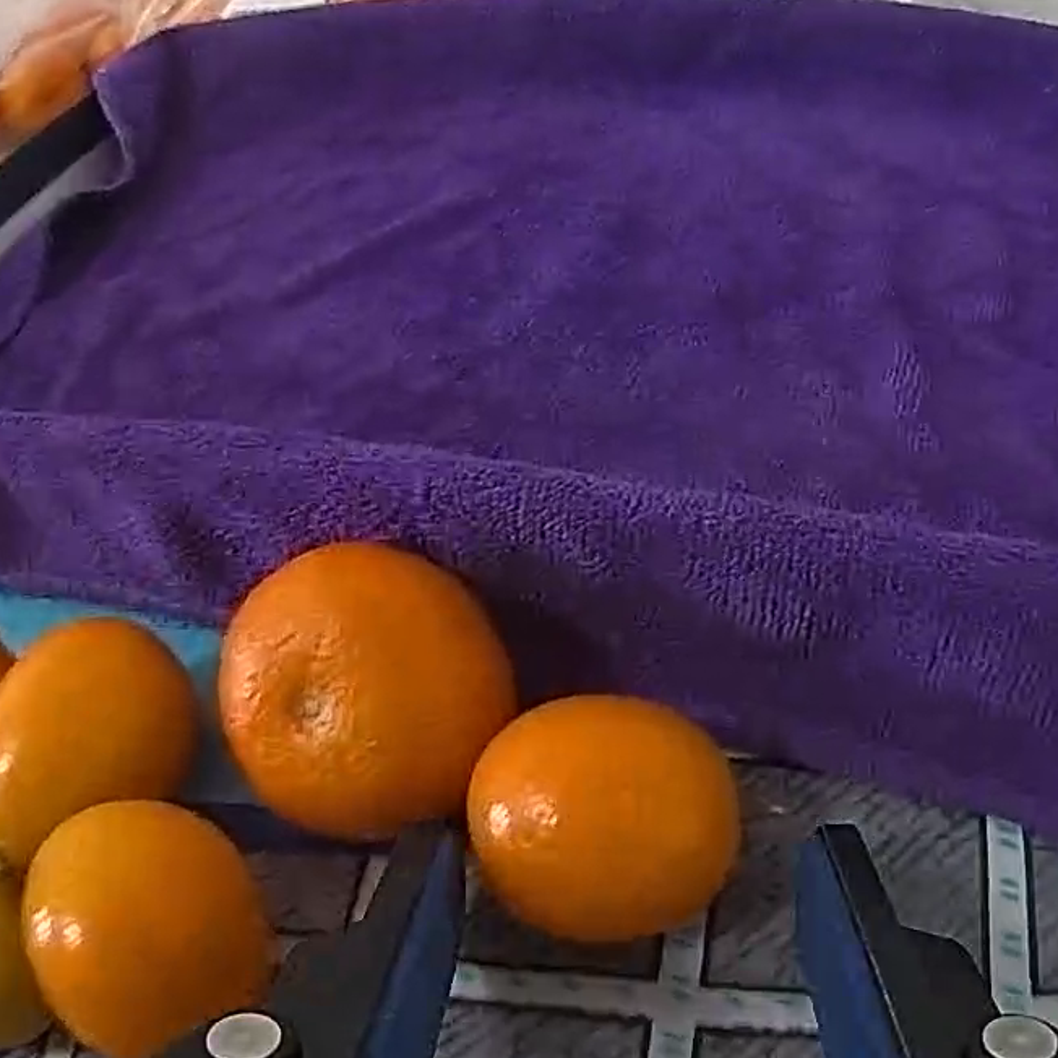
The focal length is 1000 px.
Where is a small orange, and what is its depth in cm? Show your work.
Pixel: (606, 815)
Endpoints: (466, 820), (742, 820)
Apparent size = 742 − 466 = 276 px
True size ≈ 3.2 cm
Depth = focal length × true size ÷ apparent size = 1000 × 3.2 ÷ 276 = 11.6 cm
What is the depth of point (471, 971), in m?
0.122
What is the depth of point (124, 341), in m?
0.212
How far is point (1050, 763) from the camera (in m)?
0.121
